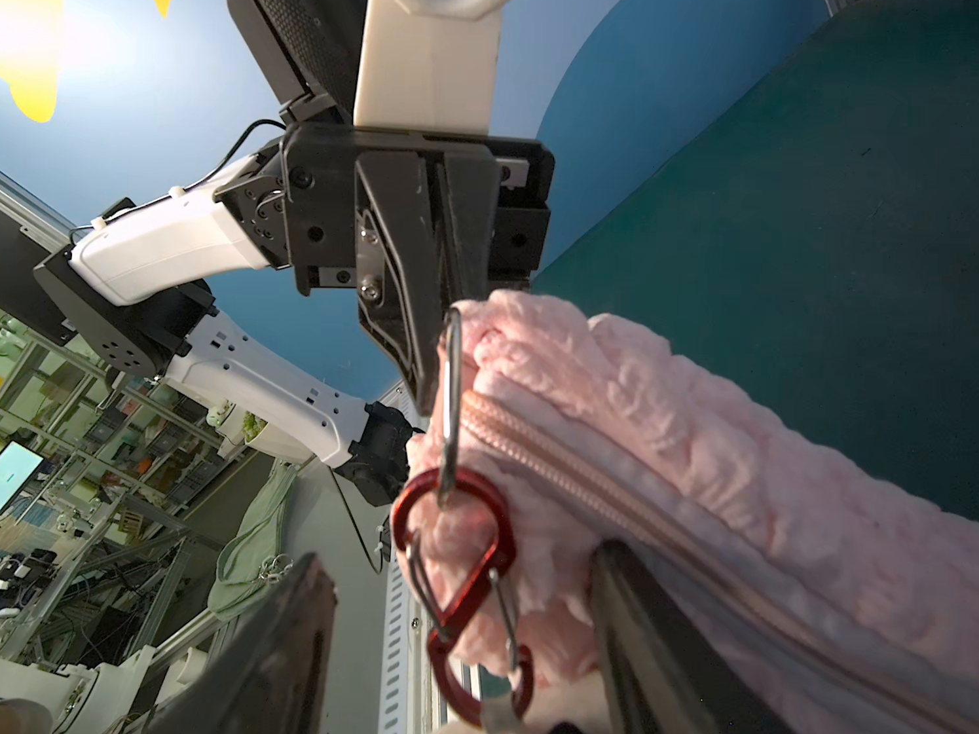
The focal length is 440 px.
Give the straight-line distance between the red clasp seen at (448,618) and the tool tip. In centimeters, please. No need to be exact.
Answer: 1 cm
